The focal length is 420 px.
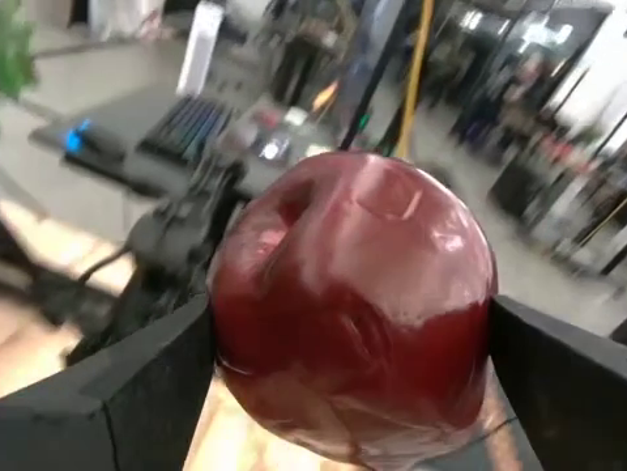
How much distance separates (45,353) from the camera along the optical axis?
1.872ft

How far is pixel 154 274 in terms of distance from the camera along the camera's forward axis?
45.2 centimetres

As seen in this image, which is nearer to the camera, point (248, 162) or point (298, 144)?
point (248, 162)

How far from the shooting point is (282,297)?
0.088 m

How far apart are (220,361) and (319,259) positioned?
0.038 meters

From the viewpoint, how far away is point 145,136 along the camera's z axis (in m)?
1.021

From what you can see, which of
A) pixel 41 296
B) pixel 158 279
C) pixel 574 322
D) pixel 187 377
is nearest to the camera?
pixel 187 377

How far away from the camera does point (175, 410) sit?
80 mm

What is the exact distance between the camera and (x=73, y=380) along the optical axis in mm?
62

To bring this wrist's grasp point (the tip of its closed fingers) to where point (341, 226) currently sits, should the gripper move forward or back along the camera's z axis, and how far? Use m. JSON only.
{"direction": "back", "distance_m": 0.021}

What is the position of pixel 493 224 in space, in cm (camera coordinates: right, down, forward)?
(182.7, -11.3, 428.3)

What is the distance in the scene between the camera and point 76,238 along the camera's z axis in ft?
2.488

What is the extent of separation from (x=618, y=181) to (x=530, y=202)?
80.8cm

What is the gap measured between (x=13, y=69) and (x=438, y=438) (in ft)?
1.538

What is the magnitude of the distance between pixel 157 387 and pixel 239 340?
2.4 centimetres

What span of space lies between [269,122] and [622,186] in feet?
14.158

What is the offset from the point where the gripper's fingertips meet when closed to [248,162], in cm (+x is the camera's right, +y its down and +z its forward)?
(-15.9, -18.4, 86.1)

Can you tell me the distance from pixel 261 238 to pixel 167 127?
1099 mm

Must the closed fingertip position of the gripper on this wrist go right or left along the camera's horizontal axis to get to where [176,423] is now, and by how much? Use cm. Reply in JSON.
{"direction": "left", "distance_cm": 3.8}

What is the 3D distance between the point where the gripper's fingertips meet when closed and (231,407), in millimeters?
564

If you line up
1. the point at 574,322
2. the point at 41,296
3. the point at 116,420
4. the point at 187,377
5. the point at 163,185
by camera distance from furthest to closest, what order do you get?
the point at 574,322, the point at 163,185, the point at 41,296, the point at 187,377, the point at 116,420

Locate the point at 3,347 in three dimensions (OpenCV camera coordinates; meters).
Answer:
(-0.408, 0.147, 0.554)

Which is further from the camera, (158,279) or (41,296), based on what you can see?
(41,296)

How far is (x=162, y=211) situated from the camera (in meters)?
0.466

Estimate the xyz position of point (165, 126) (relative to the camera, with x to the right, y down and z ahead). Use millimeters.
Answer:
(-385, -283, 1100)

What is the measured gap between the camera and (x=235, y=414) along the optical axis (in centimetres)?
60.1

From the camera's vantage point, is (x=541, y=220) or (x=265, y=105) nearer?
(x=265, y=105)
